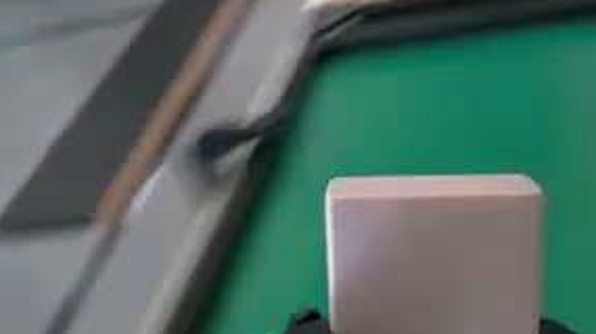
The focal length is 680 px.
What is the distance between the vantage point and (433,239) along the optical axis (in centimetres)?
9.0

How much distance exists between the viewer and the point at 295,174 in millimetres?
575

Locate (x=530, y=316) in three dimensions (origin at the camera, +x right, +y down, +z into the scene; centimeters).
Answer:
(3.2, 2.1, 9.0)

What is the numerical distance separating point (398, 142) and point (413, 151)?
20mm

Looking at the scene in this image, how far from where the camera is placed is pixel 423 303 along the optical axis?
9.1 cm

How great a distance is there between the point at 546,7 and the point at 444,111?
0.464ft

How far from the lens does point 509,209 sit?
0.289 ft

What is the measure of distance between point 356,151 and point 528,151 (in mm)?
144

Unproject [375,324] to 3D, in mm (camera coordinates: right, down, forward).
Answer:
(11, 22, 93)

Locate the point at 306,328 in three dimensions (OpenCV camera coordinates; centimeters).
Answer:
(0.1, 2.4, 9.8)

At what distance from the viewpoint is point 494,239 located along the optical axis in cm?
8.9

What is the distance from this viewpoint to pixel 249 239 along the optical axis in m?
0.533

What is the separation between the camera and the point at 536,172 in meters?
0.470

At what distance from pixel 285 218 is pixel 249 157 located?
7.1 cm

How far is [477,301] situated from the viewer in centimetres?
9.0

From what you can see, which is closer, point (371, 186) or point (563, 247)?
point (371, 186)

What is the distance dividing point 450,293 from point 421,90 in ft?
1.716

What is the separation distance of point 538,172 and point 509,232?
0.407 m

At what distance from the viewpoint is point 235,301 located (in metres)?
0.487
